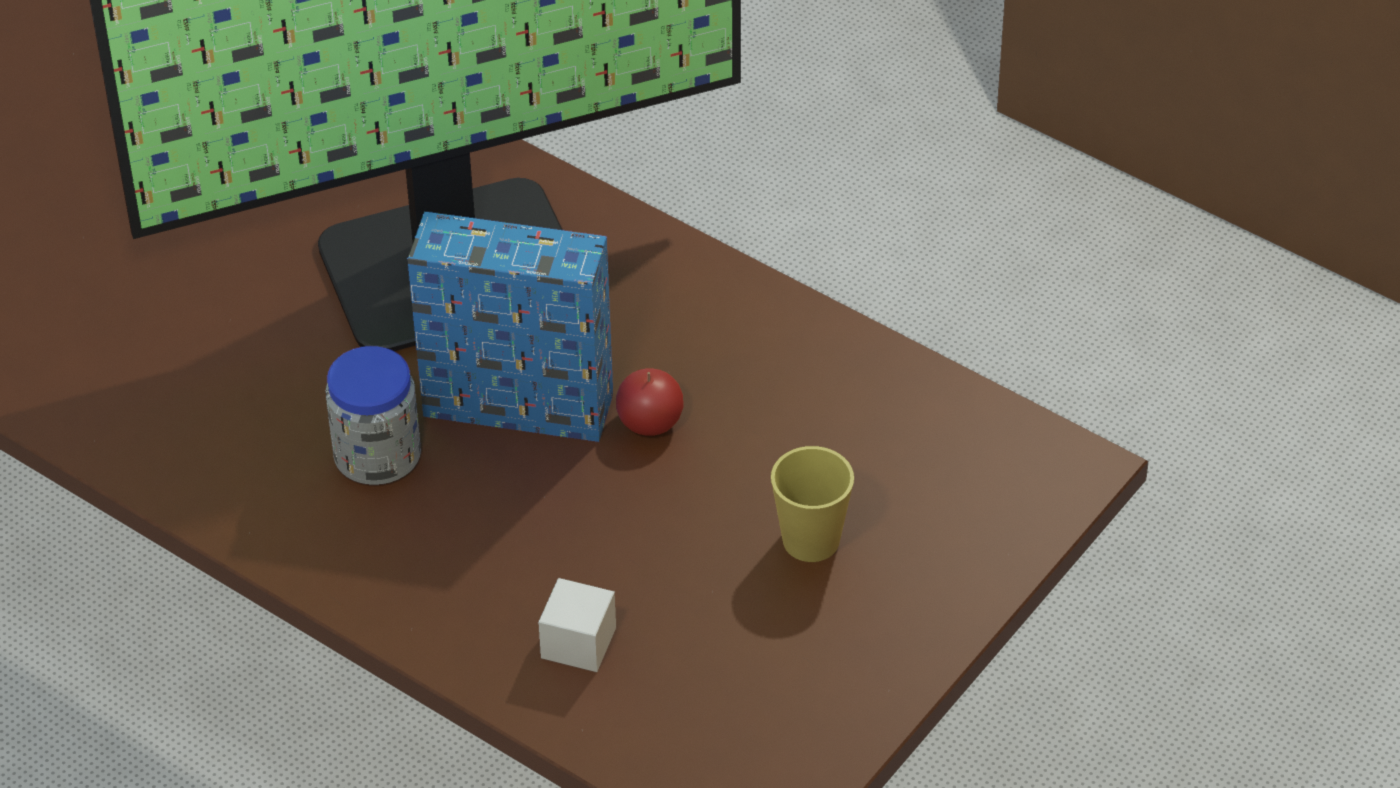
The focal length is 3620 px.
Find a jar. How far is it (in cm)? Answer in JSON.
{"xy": [373, 415], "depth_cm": 311.0}
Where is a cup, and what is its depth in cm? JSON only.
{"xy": [812, 500], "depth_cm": 312.7}
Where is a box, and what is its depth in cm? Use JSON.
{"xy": [512, 325], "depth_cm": 311.7}
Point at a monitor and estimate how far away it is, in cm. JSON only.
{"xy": [379, 109], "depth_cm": 317.7}
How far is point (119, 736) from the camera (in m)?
3.874
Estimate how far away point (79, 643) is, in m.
3.960
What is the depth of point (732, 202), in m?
4.411
